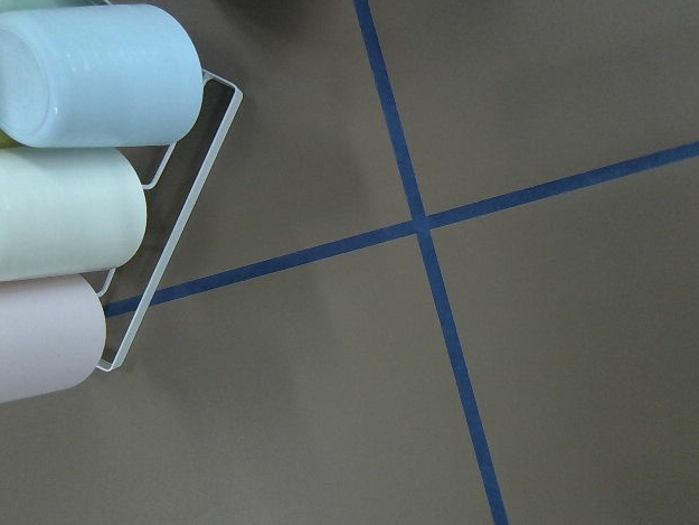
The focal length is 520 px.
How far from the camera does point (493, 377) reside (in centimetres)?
37.0

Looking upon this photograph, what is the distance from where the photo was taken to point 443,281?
0.37 metres

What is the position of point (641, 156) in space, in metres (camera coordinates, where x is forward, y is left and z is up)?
(0.357, -0.200, 0.073)

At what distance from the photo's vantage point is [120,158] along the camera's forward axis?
29.2 centimetres

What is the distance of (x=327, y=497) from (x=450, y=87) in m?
0.31

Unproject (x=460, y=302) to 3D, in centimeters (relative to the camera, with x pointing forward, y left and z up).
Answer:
(37.1, -7.9, -2.9)

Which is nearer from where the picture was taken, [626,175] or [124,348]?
[626,175]

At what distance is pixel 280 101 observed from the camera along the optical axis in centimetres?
37.9

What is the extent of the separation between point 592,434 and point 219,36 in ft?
1.28

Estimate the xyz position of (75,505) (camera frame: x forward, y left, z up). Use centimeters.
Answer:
(40.2, 21.3, -18.9)

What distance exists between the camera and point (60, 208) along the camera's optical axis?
0.26 meters

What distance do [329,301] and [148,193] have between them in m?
0.16

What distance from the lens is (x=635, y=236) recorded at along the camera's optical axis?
358 mm

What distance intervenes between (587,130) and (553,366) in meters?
0.17

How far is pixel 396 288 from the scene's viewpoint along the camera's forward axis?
0.38 meters

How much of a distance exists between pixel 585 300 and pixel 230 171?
0.884 ft

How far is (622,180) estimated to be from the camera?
0.36 metres

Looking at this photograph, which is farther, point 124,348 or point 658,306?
point 124,348

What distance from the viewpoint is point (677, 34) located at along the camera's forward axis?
352 millimetres

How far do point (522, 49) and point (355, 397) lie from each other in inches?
10.76
